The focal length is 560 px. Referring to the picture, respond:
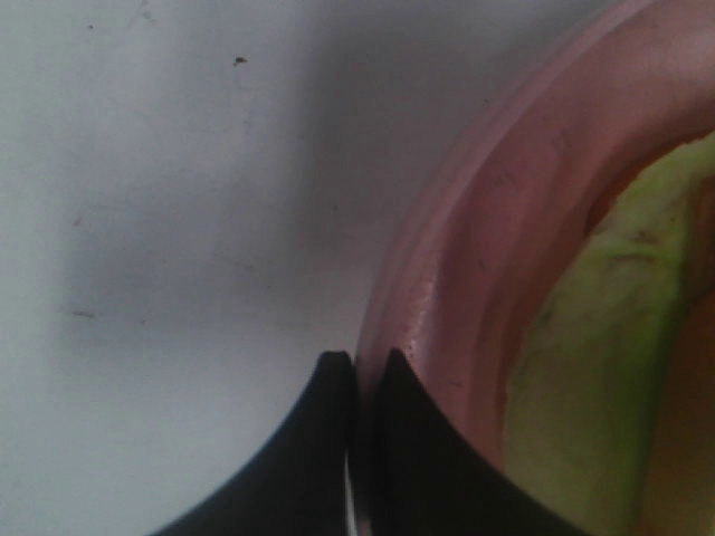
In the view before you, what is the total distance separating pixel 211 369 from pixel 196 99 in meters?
0.078

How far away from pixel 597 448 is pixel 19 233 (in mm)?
147

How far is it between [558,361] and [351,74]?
9.3 cm

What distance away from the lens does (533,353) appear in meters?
0.127

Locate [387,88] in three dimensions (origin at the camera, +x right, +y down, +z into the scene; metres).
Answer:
(0.009, -0.046, 0.162)

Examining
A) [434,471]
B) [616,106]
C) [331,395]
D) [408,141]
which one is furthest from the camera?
[408,141]

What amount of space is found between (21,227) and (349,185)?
0.086 metres

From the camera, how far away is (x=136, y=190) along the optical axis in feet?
0.484

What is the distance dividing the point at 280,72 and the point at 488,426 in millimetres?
105

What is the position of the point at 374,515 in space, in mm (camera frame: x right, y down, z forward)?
(3, 48, 100)

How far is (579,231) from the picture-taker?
124 millimetres

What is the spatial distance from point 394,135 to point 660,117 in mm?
71

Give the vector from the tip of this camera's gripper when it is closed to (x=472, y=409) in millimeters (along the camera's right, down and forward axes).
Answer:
(26, 7, 10)

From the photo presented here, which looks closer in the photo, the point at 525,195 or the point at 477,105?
the point at 525,195

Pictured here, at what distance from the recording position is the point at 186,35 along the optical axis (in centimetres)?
14.1

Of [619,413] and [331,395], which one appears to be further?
[619,413]

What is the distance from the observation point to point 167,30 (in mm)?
139

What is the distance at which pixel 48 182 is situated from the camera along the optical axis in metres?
0.141

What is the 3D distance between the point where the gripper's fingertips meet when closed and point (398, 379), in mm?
22

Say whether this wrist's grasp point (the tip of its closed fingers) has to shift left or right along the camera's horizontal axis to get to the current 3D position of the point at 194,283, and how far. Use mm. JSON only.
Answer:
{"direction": "left", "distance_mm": 47}

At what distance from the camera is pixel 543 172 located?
0.121 meters

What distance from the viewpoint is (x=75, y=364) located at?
15.5 centimetres

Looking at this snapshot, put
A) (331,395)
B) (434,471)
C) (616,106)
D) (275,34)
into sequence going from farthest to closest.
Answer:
(275,34)
(616,106)
(331,395)
(434,471)

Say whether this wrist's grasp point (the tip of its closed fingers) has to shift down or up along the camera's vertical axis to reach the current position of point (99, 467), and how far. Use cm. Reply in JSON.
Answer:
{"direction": "down", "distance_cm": 3.4}

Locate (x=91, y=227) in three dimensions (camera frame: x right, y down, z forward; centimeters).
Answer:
(-6.9, -0.5, 14.7)

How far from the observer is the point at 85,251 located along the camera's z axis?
0.148m
